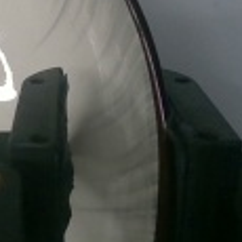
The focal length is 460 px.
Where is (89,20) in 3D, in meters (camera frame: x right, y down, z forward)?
(-0.007, -0.022, 0.096)

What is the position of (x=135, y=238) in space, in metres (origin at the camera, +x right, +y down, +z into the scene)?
(0.002, 0.022, 0.088)

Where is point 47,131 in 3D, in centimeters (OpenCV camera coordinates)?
(-1.2, 0.2, 7.5)

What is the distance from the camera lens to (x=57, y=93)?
86mm

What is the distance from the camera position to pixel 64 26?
104 millimetres

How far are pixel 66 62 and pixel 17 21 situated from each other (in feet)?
0.075

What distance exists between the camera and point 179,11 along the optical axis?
123 mm

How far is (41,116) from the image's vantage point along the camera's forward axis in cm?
7.9

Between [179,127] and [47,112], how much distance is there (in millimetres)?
23

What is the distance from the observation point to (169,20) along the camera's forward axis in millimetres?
123

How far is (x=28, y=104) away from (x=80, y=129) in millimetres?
21

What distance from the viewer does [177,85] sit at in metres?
0.088

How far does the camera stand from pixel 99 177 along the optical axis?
9.8 centimetres

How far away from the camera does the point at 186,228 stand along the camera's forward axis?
7.7 centimetres

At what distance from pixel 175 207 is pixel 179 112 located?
1.6 cm

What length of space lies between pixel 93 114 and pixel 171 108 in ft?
0.079

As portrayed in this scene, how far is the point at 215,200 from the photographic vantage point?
0.074 metres

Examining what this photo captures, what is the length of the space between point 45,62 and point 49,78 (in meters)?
0.021
